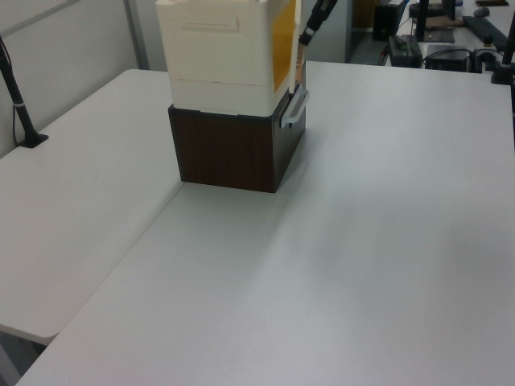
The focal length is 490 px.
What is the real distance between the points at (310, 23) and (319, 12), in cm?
4.0
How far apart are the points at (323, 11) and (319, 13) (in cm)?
1.0
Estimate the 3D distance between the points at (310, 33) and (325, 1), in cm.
7.9
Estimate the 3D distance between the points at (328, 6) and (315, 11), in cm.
3.3
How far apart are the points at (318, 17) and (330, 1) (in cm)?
3.7
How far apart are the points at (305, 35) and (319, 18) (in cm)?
6.3
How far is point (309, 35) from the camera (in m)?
1.017
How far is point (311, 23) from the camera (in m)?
0.986
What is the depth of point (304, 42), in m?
1.028
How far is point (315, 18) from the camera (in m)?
0.967
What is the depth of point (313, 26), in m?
0.991
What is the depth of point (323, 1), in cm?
95.7
